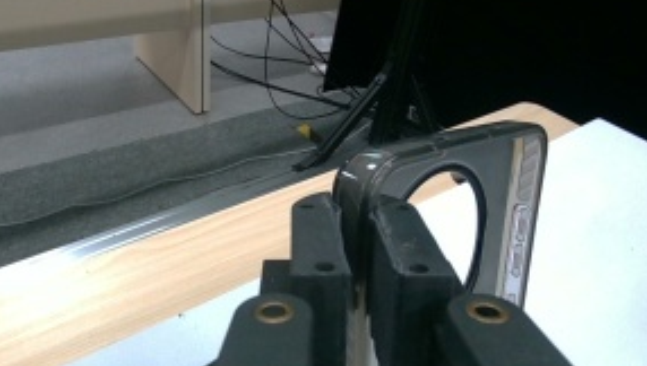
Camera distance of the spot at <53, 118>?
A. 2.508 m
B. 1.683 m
B
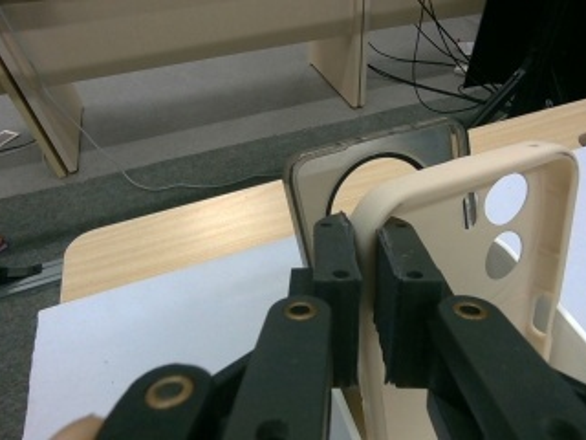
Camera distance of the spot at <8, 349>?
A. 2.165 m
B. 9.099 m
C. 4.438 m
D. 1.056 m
D
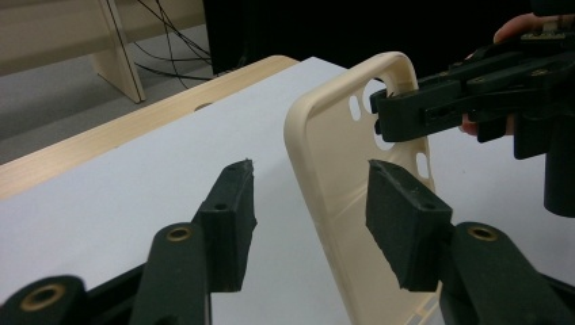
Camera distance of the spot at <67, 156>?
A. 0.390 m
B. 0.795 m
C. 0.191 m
A
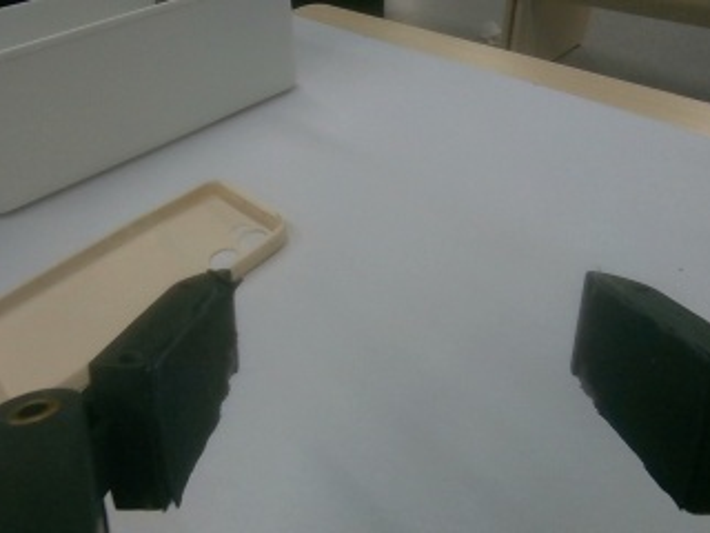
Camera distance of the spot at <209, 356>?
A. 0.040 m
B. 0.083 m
B
